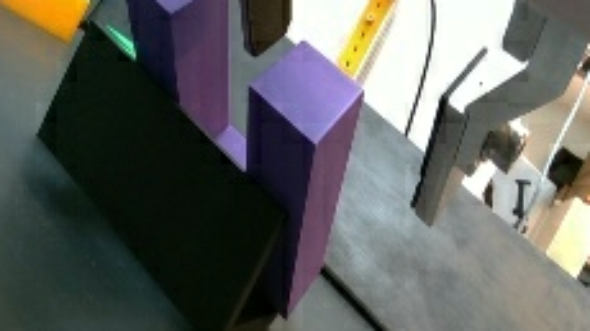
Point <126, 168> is 0.8 inches above the table.
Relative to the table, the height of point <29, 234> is 0.0 inches.
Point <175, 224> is 0.7 inches above the table.
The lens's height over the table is 2.7 inches.
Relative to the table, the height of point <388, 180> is 3.8 inches.
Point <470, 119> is 3.8 inches above the table.
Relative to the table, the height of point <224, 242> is 1.1 inches.
